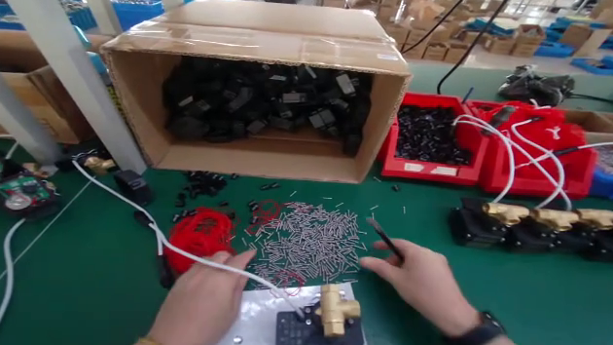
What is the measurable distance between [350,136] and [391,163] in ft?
0.356

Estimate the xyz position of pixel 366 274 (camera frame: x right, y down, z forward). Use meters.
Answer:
(0.077, 0.172, 0.407)

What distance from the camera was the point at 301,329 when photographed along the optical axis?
309 millimetres

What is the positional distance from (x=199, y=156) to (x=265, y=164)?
0.127 m

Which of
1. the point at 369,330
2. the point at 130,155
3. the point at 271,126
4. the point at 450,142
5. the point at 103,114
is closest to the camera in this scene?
the point at 369,330

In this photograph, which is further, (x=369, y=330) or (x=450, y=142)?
(x=450, y=142)

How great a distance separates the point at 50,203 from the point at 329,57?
48.4 cm

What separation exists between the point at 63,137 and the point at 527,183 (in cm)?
84.3

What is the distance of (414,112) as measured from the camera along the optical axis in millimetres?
621

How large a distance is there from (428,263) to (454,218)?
170 mm

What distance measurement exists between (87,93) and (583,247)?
2.397 feet

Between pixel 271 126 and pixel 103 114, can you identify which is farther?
pixel 271 126

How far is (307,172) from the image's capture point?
55.1 centimetres

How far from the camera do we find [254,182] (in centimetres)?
52.3

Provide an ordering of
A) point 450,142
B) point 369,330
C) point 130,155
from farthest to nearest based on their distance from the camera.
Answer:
1. point 450,142
2. point 130,155
3. point 369,330

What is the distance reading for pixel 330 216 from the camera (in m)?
0.477

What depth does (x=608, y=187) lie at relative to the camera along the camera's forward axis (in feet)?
1.746

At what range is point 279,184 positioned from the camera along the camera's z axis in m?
0.522

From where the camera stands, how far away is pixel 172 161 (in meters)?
0.544

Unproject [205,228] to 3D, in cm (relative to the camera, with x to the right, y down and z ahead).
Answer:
(-14.3, 10.3, 43.6)

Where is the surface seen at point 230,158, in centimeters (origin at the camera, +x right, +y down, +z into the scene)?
(-14.4, -3.6, 56.6)

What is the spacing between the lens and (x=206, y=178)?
519mm
